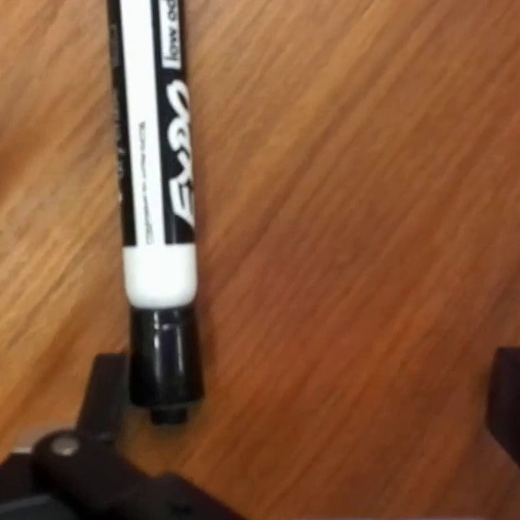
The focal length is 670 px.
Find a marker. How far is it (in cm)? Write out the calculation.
Position in the image: (168, 262)
Edges: (121, 196), (191, 192)
Size in the image = √((191 - 121)² + (196 - 192)²) = 70 px
Real size ≈ 1.6 cm
Depth = focal length × real size / size in the image = 670 × 1.6 / 70 = 15.3 cm
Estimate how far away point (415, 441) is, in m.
0.17
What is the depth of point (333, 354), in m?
0.17
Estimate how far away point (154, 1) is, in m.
0.15
